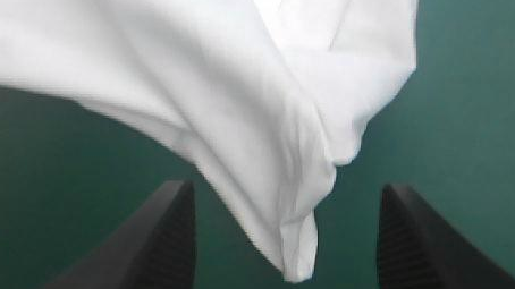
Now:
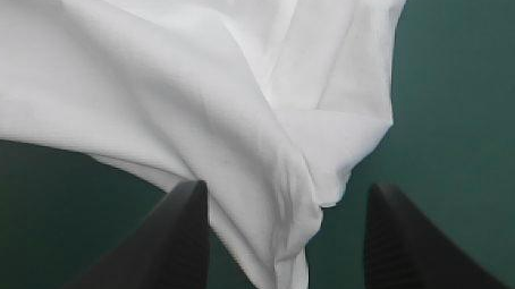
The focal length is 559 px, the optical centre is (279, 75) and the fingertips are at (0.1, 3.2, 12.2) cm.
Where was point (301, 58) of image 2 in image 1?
out of view
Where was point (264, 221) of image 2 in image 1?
[270, 178]
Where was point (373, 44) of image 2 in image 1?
out of view
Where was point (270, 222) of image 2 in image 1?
[276, 180]
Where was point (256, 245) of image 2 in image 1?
[260, 204]
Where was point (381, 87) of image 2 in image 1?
[405, 25]
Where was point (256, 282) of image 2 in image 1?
[260, 245]
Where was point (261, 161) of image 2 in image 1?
[266, 111]
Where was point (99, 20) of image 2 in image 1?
out of view
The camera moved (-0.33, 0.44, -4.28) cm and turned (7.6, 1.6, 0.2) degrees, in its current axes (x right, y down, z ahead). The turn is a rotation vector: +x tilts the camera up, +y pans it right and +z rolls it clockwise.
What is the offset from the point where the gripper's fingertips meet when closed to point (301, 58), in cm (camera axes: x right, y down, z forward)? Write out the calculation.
Same point in image 1: out of view, so can't triangulate
Depth ≈ 31.3 cm
Right of the camera = (x - centre x) · depth / focal length = (301 - 279) · 31.3 / 559 = 1.2 cm
Down from the camera = (y - centre y) · depth / focal length = (58 - 75) · 31.3 / 559 = -1.0 cm
From the fingertips = (right, down, depth) - fingertips = (1.2, -1.0, 31.3) - (0.1, 3.2, 12.2) = (1.1, -4.2, 19.1) cm
Between the fingers? no
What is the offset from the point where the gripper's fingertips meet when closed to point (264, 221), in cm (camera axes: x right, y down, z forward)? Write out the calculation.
Same point in image 1: (270, 178)
Lens distortion: small
Corrected for the turn = (270, 178) rotated by (-7.6, -1.6, -0.2) degrees = (254, 257)
Parallax in y = 257 - 221 = 36 px
Pixels from centre = 257 - 75 = 182 px
Depth = (focal length · move down - pixels from centre · move ahead) / parallax = (559 · 0.44 - 182 · (-4.28)) / 36 = (245.96 - (-778.96)) / 36 = 1024.92 / 36 = 28.5 cm
Right of the camera = (x - centre x) · depth / focal length = (264 - 279) · 28.5 / 559 = -0.8 cm
Down from the camera = (y - centre y) · depth / focal length = (221 - 75) · 28.5 / 559 = 7.4 cm
From the fingertips = (right, down, depth) - fingertips = (-0.8, 7.4, 28.5) - (0.1, 3.2, 12.2) = (-0.9, 4.2, 16.3) cm
Between the fingers? no
